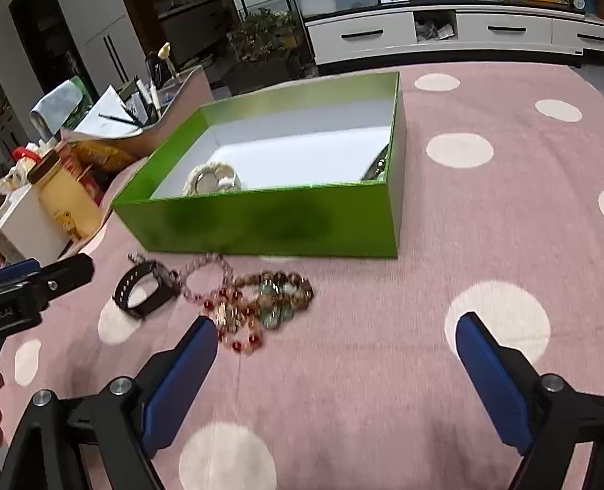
Prompt: The spot at pixel <477, 76> is how far from the green box near <265, 225>? A rough figure will do.
Response: The vector from the green box near <265, 225> to the spot at pixel <477, 76> has a length of 0.43 metres.

Prompt: What's the as-the-crow-flies distance from the spot at pixel <423, 292> to the spot at pixel <515, 227>? A rough figure will do.
Response: The direct distance between the spot at pixel <423, 292> and the spot at pixel <515, 227> works out to 0.10 metres.

Prompt: distance camera the yellow bottle near <65, 198>
A rough figure will do.
Response: Relative to the camera, the yellow bottle near <65, 198> sits at a depth of 0.37 metres.

